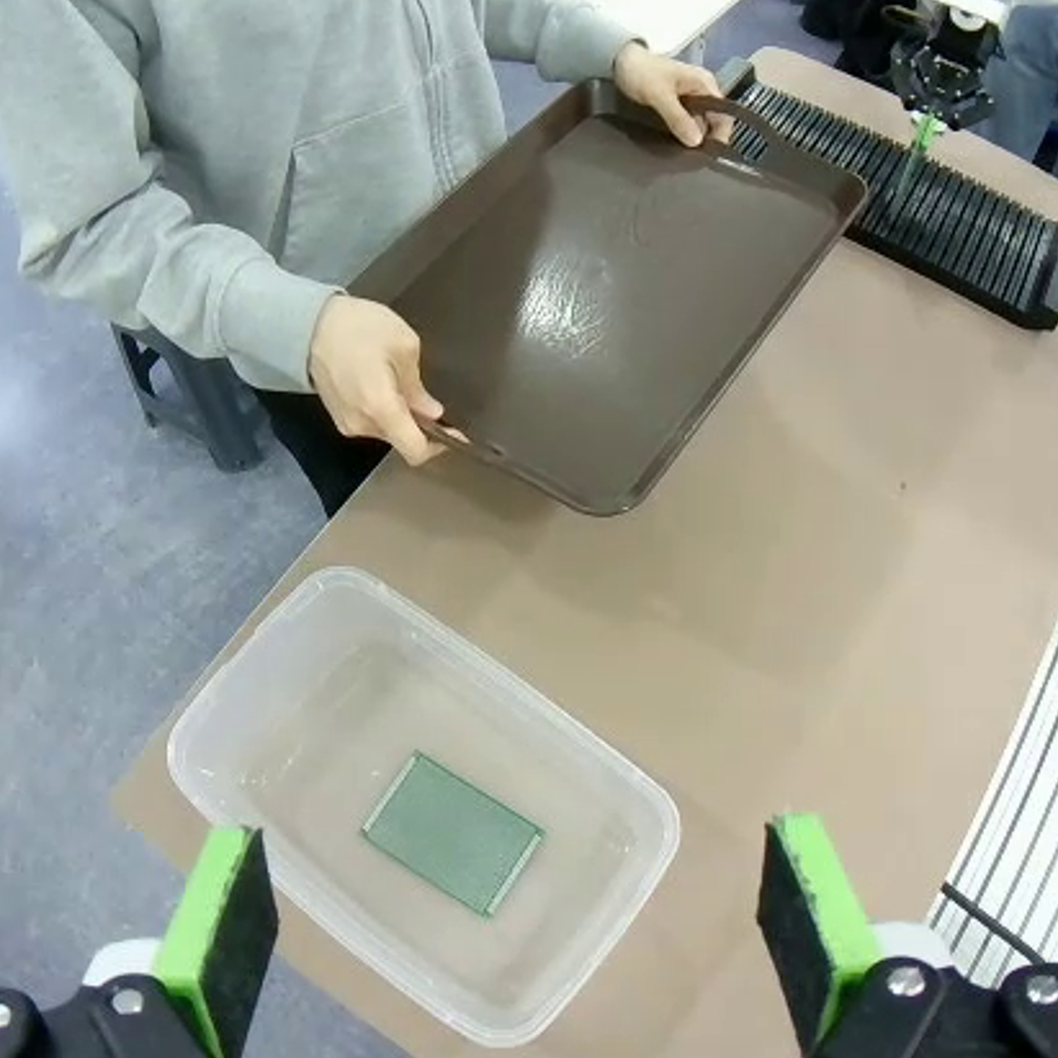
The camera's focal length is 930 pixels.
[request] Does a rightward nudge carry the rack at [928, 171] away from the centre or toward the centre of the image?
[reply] Away from the centre
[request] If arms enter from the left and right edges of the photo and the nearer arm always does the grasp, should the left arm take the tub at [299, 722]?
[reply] Yes
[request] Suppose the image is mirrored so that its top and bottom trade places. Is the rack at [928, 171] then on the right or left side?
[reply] Right
